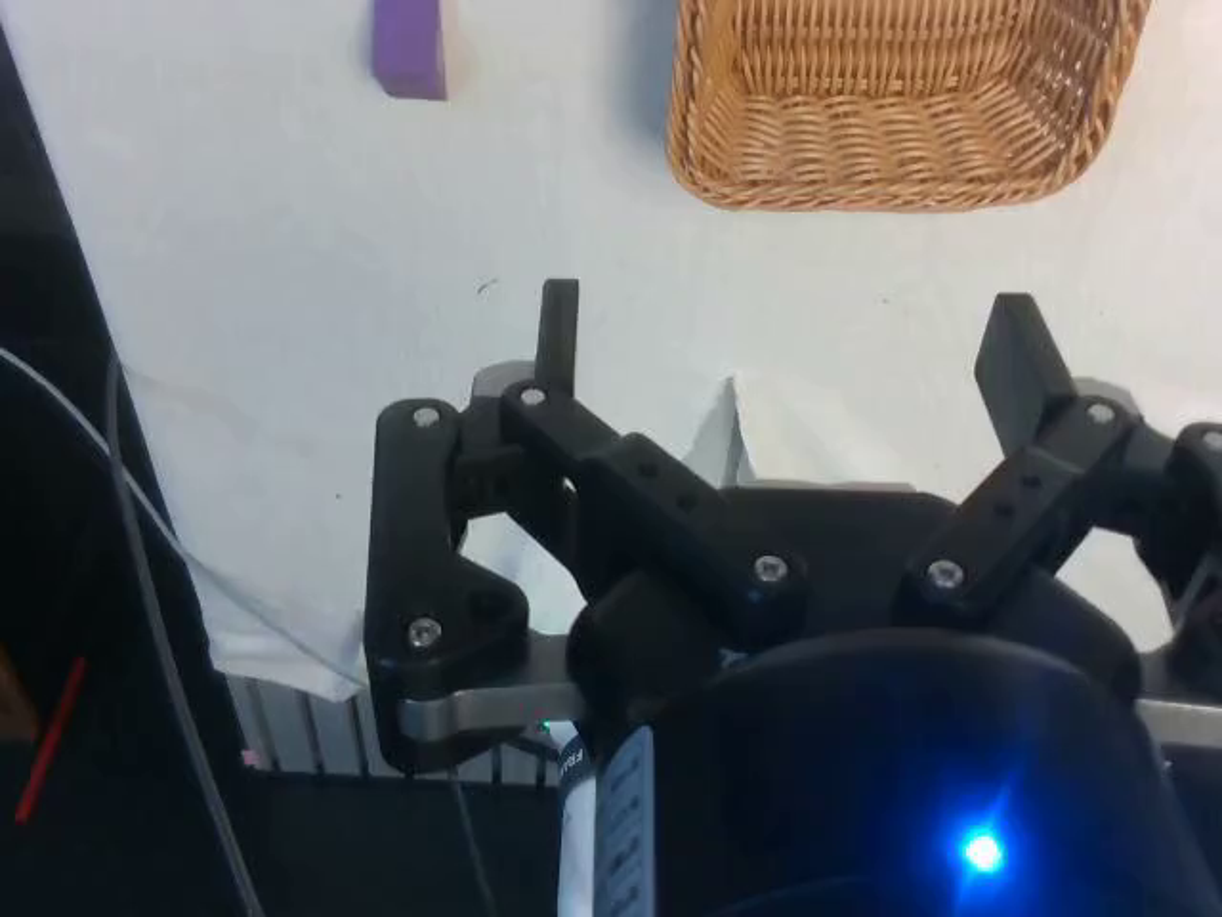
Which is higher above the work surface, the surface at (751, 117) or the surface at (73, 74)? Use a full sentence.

Of the surface at (751, 117) and the surface at (73, 74), the surface at (751, 117) is higher.

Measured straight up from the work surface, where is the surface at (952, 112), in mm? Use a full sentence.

The surface at (952, 112) is 20 mm above the work surface.

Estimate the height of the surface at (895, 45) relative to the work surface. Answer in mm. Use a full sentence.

Measured up from the work surface, the surface at (895, 45) is at 16 mm.

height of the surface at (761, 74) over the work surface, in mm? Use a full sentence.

Relative to the work surface, the height of the surface at (761, 74) is 15 mm.

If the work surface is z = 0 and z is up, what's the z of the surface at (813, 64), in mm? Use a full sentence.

Measured up from the work surface, the surface at (813, 64) is at 16 mm.

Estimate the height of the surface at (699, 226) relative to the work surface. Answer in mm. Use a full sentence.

Relative to the work surface, the height of the surface at (699, 226) is 0 mm.

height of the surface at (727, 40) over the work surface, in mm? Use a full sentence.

Relative to the work surface, the height of the surface at (727, 40) is 23 mm.

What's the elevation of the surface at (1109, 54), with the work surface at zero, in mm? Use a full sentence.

Relative to the work surface, the height of the surface at (1109, 54) is 62 mm.

